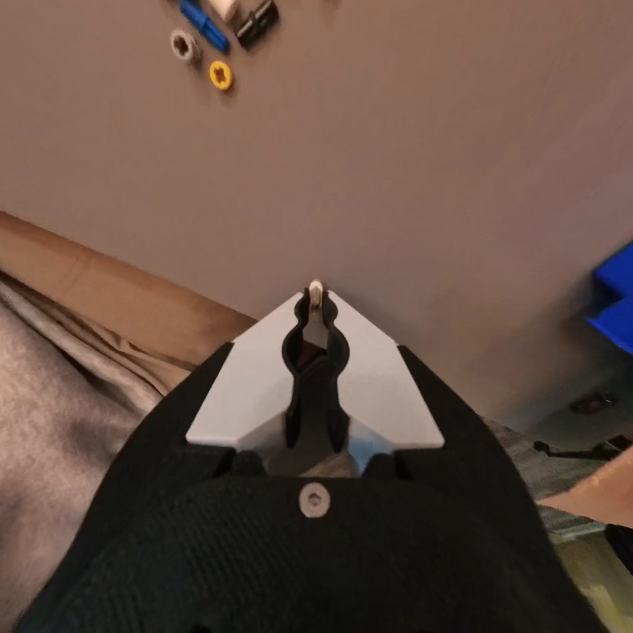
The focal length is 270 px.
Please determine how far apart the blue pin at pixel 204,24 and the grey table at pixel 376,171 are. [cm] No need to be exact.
8cm.
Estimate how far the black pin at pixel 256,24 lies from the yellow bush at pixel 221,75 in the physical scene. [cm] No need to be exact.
2cm.
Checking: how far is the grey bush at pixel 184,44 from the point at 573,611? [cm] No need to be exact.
17cm.
